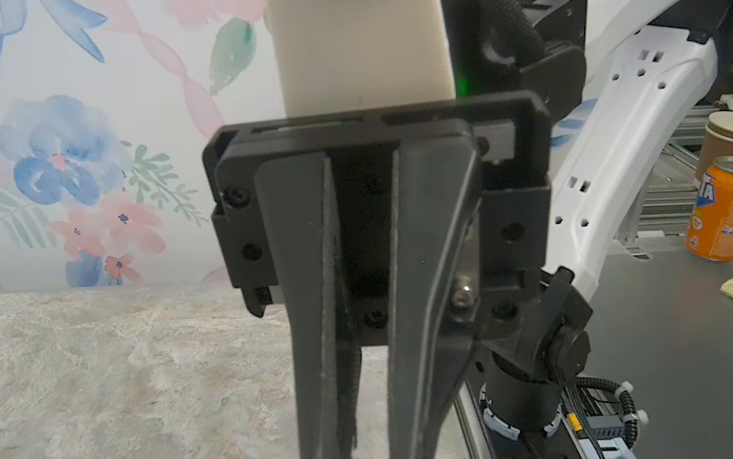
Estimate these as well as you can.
From the lens, the orange can seen at [724, 208] is about 64.1 cm away.
Looking at pixel [30, 170] and pixel [566, 314], the camera sits closer to pixel [566, 314].
The camera sees pixel [197, 364] at a depth of 51.9 cm.
Of pixel [723, 410] and pixel [698, 339], the more distant from the viewpoint is pixel [698, 339].
The scene depth at pixel [182, 397] is 48.2 cm.
The distance from the camera to pixel [717, 344] is 54.3 cm.
